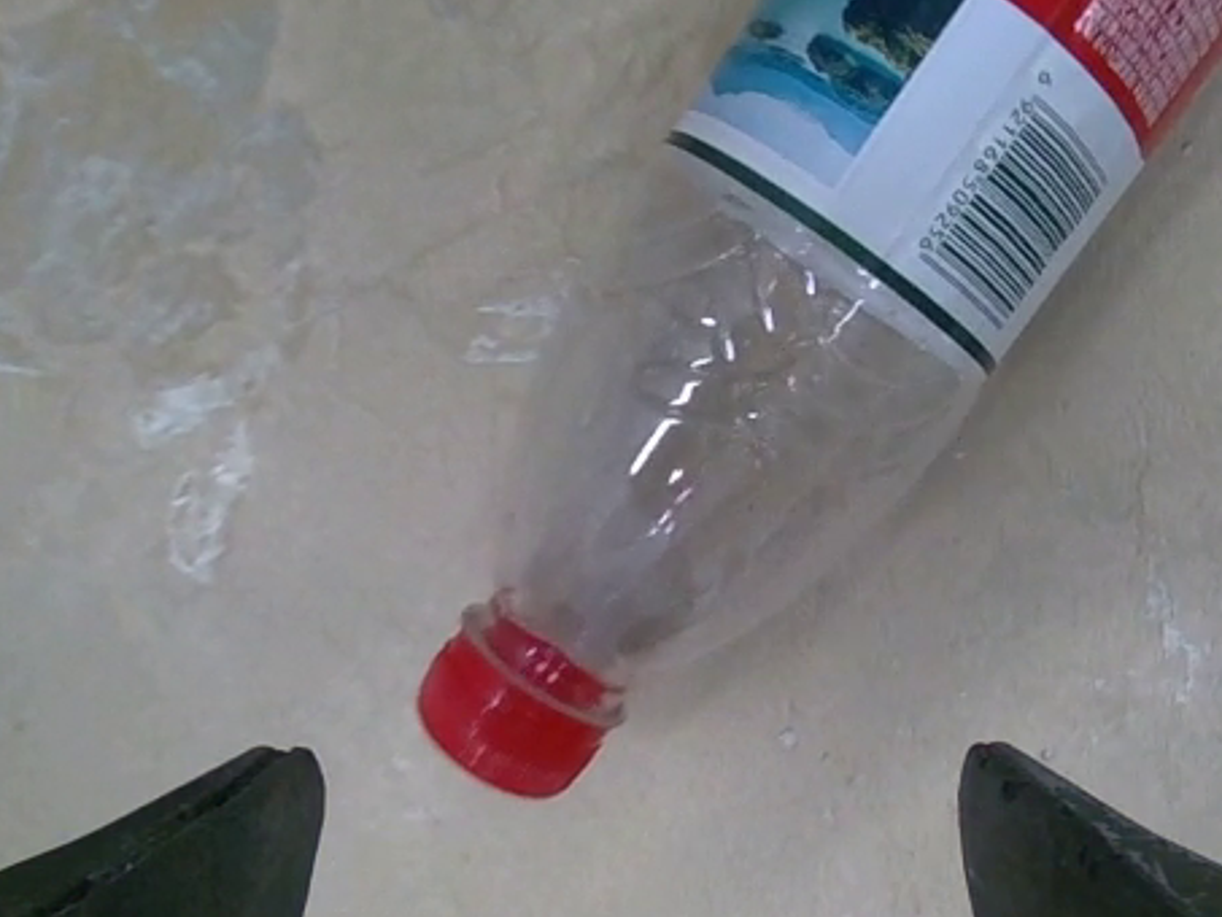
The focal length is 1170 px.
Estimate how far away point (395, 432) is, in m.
0.227
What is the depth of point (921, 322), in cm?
16.0
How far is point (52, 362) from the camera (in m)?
0.228
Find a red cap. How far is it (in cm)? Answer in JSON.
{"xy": [521, 713], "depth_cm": 18.8}
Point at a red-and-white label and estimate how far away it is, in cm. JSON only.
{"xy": [967, 66], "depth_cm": 14.8}
